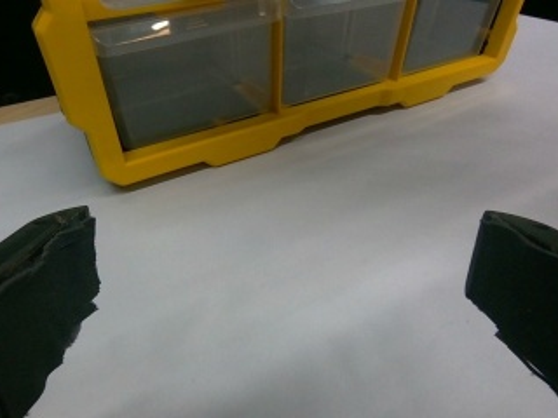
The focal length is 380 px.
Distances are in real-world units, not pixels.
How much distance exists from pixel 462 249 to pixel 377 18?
184 millimetres

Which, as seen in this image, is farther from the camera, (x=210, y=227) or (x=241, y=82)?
(x=241, y=82)

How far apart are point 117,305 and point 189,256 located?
46 millimetres

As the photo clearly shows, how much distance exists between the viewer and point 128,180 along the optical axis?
9.63 inches

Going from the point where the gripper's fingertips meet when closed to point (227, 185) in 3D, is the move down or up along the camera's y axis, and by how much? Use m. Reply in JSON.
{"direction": "up", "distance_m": 0.024}

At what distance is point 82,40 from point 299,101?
0.163 metres

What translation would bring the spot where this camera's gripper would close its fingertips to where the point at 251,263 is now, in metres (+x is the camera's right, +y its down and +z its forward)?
(-0.015, 0.023, 0.096)

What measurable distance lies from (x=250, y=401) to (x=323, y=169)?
0.558ft

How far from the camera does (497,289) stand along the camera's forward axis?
7.9 centimetres

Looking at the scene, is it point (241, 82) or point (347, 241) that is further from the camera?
point (241, 82)

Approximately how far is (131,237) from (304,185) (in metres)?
0.119

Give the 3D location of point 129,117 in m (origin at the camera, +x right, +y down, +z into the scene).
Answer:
(-0.094, -0.058, 0.231)

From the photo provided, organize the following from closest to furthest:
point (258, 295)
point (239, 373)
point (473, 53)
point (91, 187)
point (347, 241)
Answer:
point (239, 373), point (258, 295), point (347, 241), point (91, 187), point (473, 53)

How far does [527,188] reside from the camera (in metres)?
0.268

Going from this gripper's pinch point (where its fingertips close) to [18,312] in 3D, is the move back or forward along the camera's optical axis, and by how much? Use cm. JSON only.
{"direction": "back", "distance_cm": 5.9}

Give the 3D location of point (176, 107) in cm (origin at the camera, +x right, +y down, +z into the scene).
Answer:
(-6.8, -6.8, 24.6)

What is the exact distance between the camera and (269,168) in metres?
0.280

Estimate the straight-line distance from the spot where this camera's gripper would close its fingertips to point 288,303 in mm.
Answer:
87

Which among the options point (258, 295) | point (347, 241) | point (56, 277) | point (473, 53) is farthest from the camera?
point (473, 53)

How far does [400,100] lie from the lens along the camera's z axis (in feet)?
1.133

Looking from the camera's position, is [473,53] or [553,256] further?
[473,53]

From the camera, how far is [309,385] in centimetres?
16.1

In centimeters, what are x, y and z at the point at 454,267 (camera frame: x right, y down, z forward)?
(9.4, 3.2, 21.4)

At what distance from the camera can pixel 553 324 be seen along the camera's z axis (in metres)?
0.069

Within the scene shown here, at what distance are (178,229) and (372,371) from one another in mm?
133

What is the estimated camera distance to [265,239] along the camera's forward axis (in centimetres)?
22.5

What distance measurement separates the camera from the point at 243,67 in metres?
0.256
